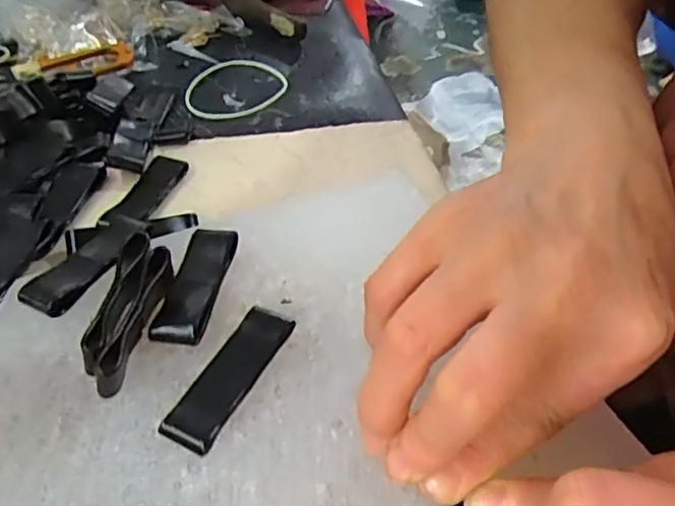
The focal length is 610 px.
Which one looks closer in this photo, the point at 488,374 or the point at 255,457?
the point at 488,374

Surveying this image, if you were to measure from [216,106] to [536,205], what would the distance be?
10.06 inches

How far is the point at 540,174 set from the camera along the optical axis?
0.197 m

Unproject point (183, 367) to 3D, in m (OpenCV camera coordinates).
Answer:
(-0.053, 0.039, 0.209)

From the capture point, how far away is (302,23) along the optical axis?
45.3 centimetres

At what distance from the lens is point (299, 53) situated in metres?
0.440

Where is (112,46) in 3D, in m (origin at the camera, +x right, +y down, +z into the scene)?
(-0.149, -0.137, 0.403)

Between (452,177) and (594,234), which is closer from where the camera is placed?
(594,234)

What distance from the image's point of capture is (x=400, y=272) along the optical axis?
7.45 inches

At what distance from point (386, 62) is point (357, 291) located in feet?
6.392

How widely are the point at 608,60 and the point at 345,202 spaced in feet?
0.404

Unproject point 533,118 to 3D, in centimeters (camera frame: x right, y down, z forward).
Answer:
(7.4, -5.1, 23.0)

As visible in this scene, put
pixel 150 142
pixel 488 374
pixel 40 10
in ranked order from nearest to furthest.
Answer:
1. pixel 488 374
2. pixel 150 142
3. pixel 40 10

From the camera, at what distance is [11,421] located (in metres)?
0.192

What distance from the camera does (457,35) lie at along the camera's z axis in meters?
2.252

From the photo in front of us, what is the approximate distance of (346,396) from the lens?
0.675 feet

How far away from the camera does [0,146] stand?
29.7 cm

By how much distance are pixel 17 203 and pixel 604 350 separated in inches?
9.40

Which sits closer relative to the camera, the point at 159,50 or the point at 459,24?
the point at 159,50

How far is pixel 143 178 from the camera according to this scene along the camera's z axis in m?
0.296

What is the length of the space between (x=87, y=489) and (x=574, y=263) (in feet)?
0.507

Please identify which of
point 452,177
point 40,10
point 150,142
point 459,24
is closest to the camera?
point 150,142

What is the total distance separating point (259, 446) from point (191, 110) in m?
0.255
